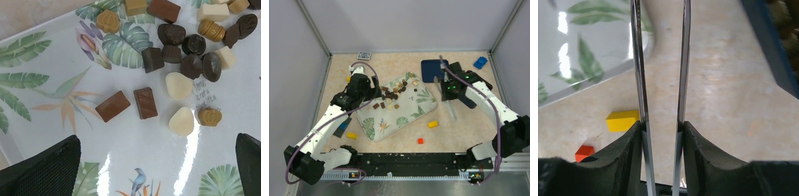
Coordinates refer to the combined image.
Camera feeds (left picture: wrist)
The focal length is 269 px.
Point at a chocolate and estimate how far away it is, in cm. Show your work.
Pixel: (193, 50)
Edge pixels: (181, 44), (206, 44)
Size in the image = 206 - 181 = 25 px
Actual size ~ 3.0 cm
Depth = focal length * actual size / size in the image = 269 * 3.0 / 25 = 32.3 cm
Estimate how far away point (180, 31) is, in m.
0.317
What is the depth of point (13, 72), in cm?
29.3
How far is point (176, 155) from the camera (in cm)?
34.0
